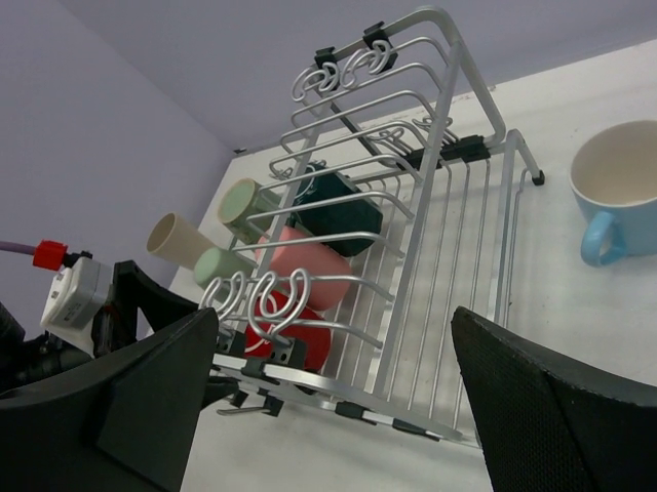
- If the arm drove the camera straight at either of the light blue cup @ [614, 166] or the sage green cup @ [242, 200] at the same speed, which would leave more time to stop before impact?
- The sage green cup.
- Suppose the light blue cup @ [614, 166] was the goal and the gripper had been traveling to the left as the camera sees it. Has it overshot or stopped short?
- Overshot.
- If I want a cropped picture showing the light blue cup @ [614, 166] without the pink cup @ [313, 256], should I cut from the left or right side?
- Left.
